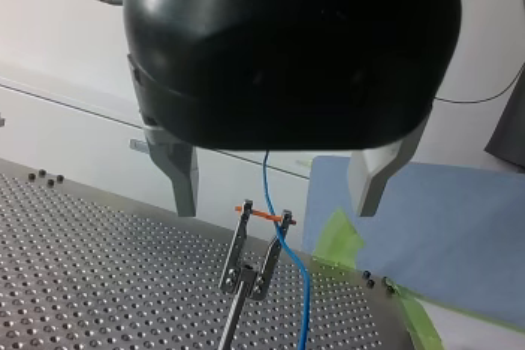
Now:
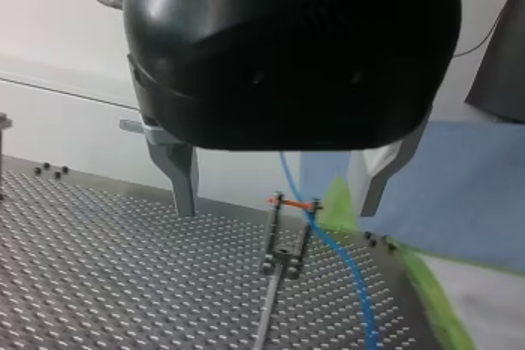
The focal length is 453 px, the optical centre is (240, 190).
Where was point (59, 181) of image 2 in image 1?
[50, 189]
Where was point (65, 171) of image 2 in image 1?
[59, 180]
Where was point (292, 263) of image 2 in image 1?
[257, 283]
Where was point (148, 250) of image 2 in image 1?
[125, 264]
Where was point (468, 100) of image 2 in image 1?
[488, 149]
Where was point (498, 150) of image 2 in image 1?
[516, 200]
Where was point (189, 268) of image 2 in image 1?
[163, 287]
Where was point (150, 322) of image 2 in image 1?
[106, 338]
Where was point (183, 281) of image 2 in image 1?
[153, 300]
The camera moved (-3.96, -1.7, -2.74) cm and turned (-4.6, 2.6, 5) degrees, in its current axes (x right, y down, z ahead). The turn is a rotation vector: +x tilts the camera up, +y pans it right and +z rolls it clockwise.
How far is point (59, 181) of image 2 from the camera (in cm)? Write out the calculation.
In image 1: (50, 189)
Lens distortion: small
With the camera's turn undone = (50, 189) rotated by (4.6, -2.6, -5) degrees = (24, 170)
Disparity in x = 24 − 59 = -35 px
Pixels from centre = 24 − 240 = -216 px
Depth = (focal length × move right − pixels from centre × move ahead) ÷ disparity = (453 × (-3.96) − (-216) × (-2.74)) ÷ (-35) = (-1793.88 − 591.84) ÷ (-35) = -2385.72 ÷ (-35) = 68.2 cm
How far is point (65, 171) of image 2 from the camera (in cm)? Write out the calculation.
In image 1: (59, 180)
Lens distortion: small
With the camera's turn undone = (59, 180) rotated by (4.6, -2.6, -5) degrees = (32, 160)
Disparity in x = 32 − 65 = -33 px
Pixels from centre = 32 − 240 = -208 px
Depth = (focal length × move right − pixels from centre × move ahead) ÷ disparity = (453 × (-3.96) − (-208) × (-2.74)) ÷ (-33) = (-1793.88 − 569.92) ÷ (-33) = -2363.8 ÷ (-33) = 71.6 cm
